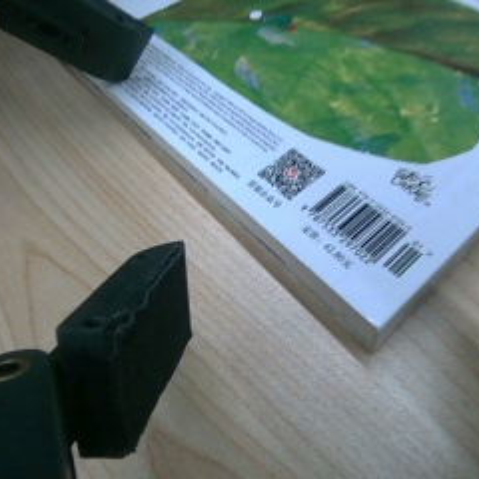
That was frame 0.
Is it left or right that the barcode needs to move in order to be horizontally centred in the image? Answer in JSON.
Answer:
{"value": "left"}
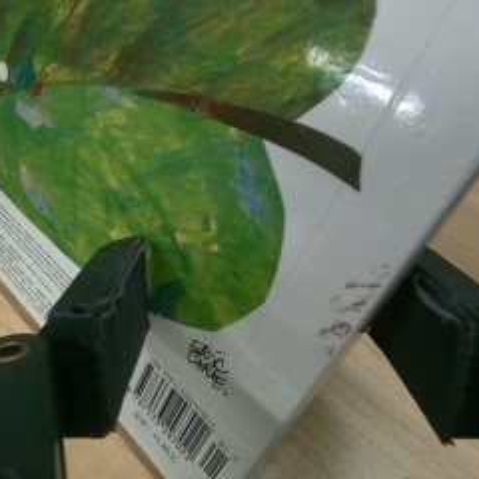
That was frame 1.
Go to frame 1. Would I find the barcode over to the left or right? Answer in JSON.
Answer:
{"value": "left"}
